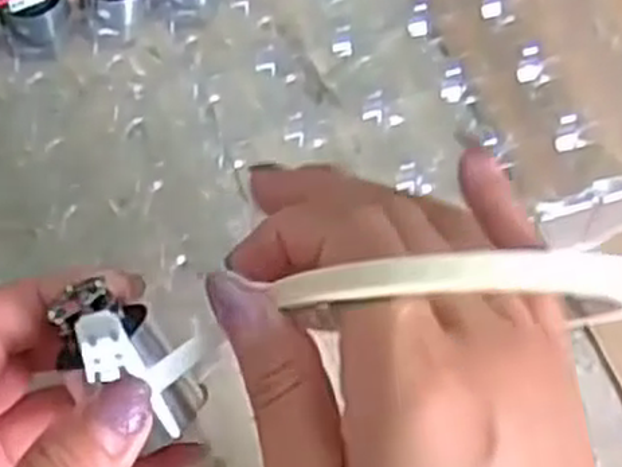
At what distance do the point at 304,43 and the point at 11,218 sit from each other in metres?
0.14

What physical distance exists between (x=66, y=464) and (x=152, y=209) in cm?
16.5

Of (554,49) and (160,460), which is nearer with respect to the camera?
(160,460)

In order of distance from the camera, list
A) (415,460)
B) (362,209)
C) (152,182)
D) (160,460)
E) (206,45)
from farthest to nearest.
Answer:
(206,45) → (152,182) → (160,460) → (362,209) → (415,460)

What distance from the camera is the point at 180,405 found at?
0.25m

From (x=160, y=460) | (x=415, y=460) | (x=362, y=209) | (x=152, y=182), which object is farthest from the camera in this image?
(x=152, y=182)

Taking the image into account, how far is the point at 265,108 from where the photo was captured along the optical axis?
15.53 inches

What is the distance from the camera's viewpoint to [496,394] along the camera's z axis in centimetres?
21.9

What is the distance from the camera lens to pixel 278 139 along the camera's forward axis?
1.278ft

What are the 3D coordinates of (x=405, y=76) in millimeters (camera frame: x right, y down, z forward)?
(39, -66, 413)

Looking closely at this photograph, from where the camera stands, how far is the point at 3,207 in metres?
0.36

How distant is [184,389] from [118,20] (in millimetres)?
196

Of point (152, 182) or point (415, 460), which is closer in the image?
point (415, 460)

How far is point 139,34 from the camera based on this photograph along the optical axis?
1.344 ft

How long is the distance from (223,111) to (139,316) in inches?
6.62

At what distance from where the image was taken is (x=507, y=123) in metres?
0.41

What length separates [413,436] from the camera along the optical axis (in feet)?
0.70

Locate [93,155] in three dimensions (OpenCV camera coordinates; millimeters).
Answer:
(-86, -31, 376)

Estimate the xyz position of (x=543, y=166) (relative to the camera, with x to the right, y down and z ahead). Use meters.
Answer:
(0.091, -0.027, 0.398)

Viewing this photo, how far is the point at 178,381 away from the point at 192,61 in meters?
0.19

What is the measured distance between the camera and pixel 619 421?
367mm

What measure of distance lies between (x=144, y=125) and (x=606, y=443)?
0.21 m

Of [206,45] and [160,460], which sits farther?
[206,45]
